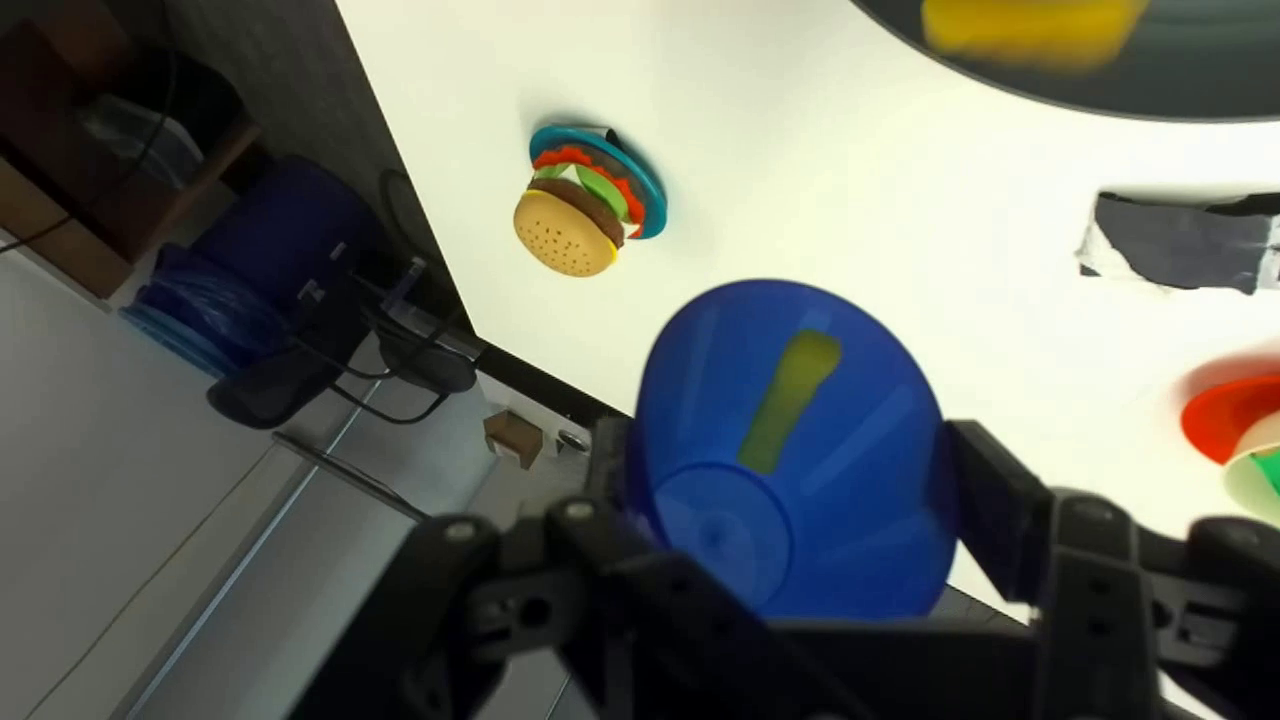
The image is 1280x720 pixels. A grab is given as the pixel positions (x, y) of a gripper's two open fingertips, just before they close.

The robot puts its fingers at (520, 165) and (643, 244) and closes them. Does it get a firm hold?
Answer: Yes

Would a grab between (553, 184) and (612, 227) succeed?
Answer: No

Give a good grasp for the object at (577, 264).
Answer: [[516, 169], [643, 243]]

